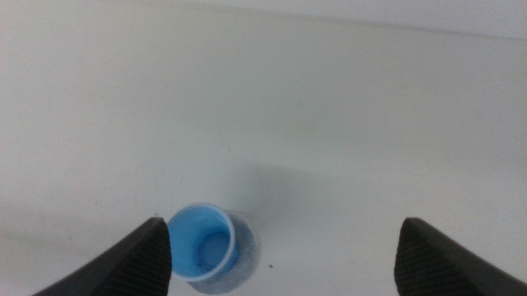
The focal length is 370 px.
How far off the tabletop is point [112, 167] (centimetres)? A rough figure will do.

about 0 cm

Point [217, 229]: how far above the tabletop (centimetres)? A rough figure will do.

about 2 cm

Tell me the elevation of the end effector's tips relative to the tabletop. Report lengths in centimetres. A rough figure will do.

about 29 cm

